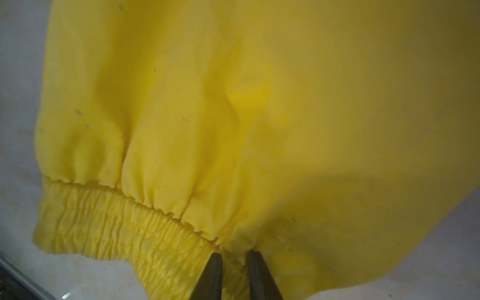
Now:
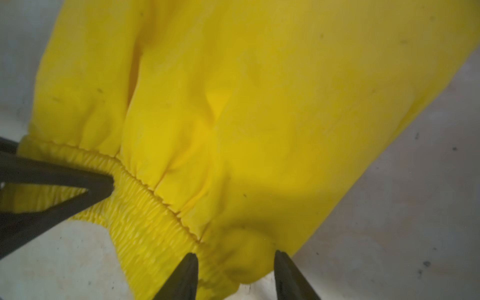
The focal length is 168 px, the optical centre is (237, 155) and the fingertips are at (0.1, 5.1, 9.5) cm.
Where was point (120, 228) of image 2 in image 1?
[148, 267]
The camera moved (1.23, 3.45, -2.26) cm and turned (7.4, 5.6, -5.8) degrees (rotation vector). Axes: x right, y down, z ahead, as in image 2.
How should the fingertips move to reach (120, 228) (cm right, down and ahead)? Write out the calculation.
Match in image 1: (148, 267)
Lens distortion: small
With the camera's turn undone = (148, 267) rotated by (-7.4, -5.6, 5.8) degrees = (100, 298)
Disparity in y = 298 − 228 = 70 px
Pixels from centre = 298 − 155 = 143 px
Depth = (focal length × move down − pixels from centre × move ahead) ÷ disparity = (168 × 3.45 − 143 × (-2.26)) ÷ 70 = (579.6 − (-323.18)) ÷ 70 = 902.78 ÷ 70 = 12.9 cm
Right of the camera ≈ -8.9 cm
Down from the camera ≈ 5.2 cm
Offset = (right, down, depth) − fingertips = (-8.9, 5.2, 12.9) − (0.1, 5.1, 9.5) = (-9.0, 0.1, 3.4) cm
Would closing now pinch that exact spot? no
